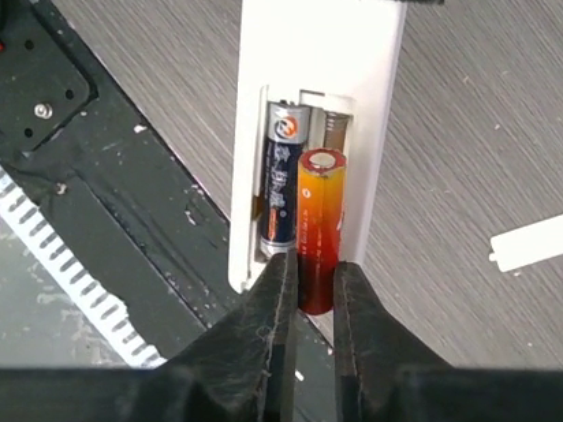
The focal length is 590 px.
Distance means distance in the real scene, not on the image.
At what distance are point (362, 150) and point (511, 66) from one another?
0.802ft

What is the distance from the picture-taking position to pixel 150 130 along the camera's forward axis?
15.49 inches

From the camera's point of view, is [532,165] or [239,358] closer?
[239,358]

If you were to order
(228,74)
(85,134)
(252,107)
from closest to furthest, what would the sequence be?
(252,107)
(228,74)
(85,134)

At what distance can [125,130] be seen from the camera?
15.62 inches

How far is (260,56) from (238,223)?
4.4 centimetres

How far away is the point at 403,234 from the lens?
376 millimetres

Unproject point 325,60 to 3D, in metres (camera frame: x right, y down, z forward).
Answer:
(0.010, -0.034, 0.131)

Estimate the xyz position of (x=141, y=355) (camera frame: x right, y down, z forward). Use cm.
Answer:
(-9.9, 10.3, 43.2)

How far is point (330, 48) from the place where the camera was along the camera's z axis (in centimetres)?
13.0

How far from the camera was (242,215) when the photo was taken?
0.508ft

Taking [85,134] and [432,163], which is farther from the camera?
[85,134]

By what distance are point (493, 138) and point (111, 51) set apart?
249 mm

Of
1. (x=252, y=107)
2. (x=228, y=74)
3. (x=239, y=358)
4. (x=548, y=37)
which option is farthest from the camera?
(x=228, y=74)

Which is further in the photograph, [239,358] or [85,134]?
[85,134]

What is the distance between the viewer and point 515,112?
0.346 m

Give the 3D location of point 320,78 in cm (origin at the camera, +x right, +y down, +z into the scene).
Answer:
(0.9, -3.0, 13.4)

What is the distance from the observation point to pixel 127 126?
395 millimetres

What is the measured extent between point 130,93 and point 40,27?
0.224 feet

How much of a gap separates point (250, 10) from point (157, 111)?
270 mm

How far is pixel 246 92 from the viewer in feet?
0.459

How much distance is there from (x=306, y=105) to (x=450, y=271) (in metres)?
0.266

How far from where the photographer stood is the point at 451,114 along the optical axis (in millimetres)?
354
